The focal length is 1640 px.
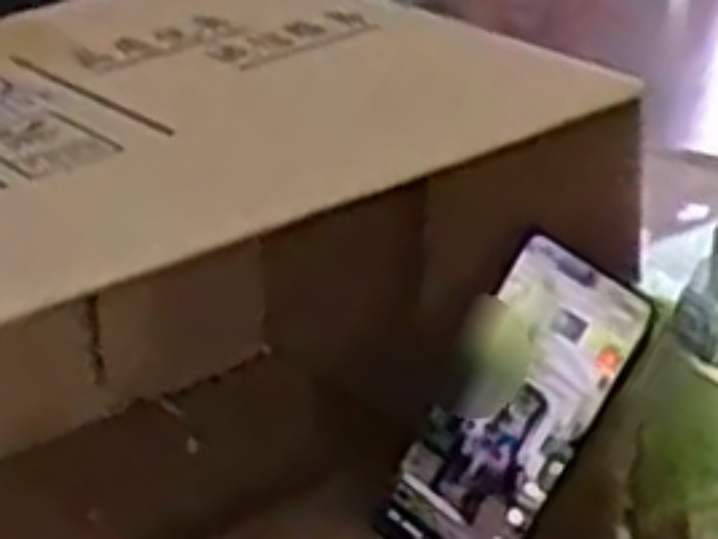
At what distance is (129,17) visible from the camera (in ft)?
2.484

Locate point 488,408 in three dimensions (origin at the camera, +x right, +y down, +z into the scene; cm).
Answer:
(5.9, 6.3, 74.9)

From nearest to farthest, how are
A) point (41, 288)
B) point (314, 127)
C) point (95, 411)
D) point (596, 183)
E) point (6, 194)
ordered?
point (41, 288) → point (6, 194) → point (314, 127) → point (596, 183) → point (95, 411)

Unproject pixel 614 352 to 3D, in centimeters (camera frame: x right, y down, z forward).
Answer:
(10.8, 3.5, 70.0)

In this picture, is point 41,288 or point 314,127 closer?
point 41,288

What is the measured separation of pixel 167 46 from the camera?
0.730 m

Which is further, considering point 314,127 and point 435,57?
point 435,57

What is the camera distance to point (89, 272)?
530 mm

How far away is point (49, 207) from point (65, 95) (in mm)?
128

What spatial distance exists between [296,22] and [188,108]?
0.397 ft

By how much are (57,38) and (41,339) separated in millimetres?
187

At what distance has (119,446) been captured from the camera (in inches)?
35.52

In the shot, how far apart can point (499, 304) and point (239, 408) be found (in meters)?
0.224

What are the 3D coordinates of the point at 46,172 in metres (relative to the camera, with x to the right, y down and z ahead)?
(-0.115, -0.036, 0.600)

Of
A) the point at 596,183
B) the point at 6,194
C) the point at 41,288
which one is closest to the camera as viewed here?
the point at 41,288

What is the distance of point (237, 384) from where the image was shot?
92.7cm

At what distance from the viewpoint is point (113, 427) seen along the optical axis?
2.981ft

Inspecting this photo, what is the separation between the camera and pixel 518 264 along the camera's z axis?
73.3 centimetres

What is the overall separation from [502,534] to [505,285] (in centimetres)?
11.0

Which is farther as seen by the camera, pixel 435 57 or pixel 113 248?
pixel 435 57

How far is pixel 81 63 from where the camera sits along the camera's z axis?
0.704 metres

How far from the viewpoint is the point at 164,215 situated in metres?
0.559

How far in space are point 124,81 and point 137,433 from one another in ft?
0.921
